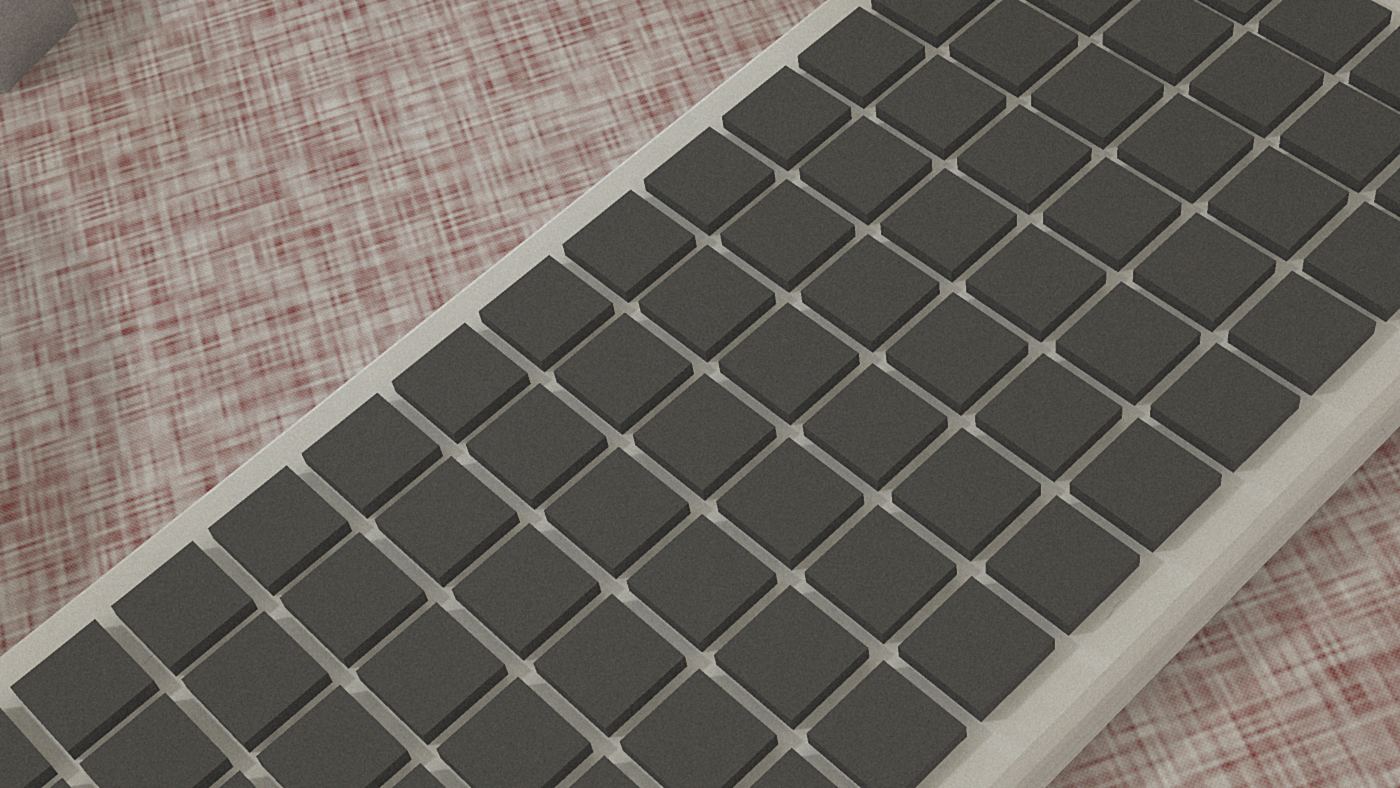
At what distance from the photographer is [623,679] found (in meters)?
0.322

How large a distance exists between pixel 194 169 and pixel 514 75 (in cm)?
6.3

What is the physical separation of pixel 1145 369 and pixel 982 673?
5.9cm

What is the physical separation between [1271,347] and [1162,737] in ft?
0.210

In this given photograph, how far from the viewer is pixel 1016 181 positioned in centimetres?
36.9

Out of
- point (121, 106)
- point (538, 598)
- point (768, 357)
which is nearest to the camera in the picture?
point (538, 598)

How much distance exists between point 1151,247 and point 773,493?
0.077 metres

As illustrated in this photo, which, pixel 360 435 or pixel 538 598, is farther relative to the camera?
pixel 360 435

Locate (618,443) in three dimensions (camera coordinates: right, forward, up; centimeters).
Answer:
(-1.3, 35.1, -0.8)

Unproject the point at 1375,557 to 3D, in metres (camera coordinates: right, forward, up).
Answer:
(0.104, 0.338, -0.025)

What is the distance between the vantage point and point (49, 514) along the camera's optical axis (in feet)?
1.227

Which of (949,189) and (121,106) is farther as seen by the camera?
(121,106)

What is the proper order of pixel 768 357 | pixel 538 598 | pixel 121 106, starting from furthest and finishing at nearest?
1. pixel 121 106
2. pixel 768 357
3. pixel 538 598

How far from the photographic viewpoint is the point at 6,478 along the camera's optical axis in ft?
1.246

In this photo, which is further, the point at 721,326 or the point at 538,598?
the point at 721,326

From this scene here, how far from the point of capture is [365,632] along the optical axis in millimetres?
332

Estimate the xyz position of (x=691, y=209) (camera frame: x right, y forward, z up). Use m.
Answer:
(-0.001, 0.374, 0.031)

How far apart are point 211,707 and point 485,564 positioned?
0.046 m

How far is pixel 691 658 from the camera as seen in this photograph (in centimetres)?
32.6

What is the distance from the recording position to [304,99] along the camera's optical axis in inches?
16.76

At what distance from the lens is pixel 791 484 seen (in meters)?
0.339

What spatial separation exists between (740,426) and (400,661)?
0.211ft

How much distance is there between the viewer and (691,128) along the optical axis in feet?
1.278
